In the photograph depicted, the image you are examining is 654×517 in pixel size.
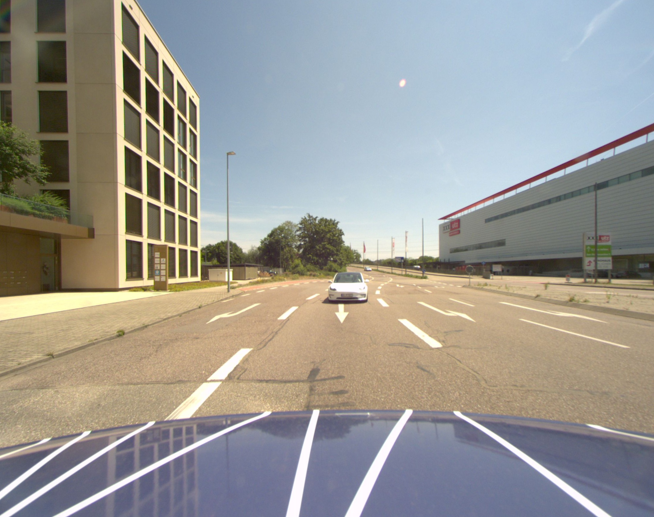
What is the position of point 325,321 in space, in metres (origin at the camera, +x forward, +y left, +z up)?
(8.90, 0.08, -2.07)

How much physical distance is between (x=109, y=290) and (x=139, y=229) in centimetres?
541

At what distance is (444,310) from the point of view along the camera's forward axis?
429 inches

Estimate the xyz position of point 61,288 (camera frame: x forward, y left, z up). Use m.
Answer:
(18.77, 19.08, -2.16)

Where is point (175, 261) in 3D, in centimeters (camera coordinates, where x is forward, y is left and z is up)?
(2727, 1549, -35)

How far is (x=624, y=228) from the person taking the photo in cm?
6294

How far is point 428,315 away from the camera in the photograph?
9.68 meters

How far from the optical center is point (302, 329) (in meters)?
7.77

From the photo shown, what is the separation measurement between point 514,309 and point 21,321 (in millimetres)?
17773

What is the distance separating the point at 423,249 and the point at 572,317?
45.4m

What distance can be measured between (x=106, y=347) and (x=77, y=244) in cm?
1792

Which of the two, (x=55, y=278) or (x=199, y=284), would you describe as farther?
(x=199, y=284)

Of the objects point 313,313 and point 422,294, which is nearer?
point 313,313

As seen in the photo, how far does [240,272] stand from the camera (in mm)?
44682

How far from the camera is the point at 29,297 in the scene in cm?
1594

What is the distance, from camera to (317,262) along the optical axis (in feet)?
195

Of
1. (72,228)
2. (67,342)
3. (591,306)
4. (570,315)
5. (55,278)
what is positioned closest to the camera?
(67,342)

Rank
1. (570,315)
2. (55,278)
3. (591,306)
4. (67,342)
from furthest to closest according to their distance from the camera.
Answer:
(55,278)
(591,306)
(570,315)
(67,342)

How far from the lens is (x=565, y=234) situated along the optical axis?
77678 millimetres

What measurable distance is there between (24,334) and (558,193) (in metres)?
105

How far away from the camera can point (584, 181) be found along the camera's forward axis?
72.9m

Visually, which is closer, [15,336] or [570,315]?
[15,336]

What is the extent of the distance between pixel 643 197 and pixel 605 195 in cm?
807
